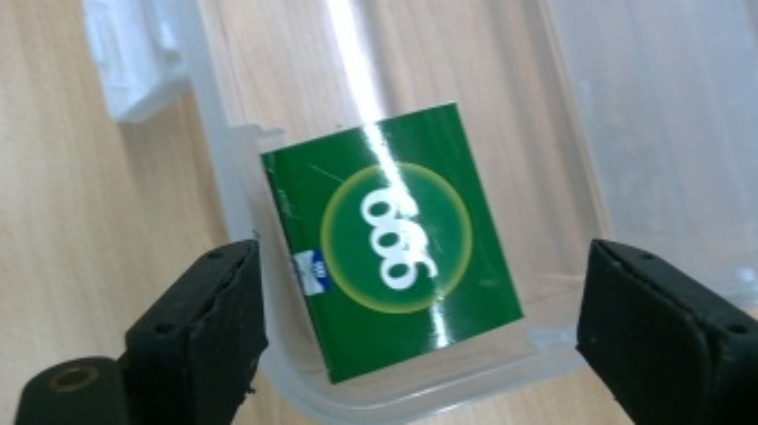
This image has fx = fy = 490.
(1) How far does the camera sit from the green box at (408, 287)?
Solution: 6.7 in.
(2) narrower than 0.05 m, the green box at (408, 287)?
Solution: No.
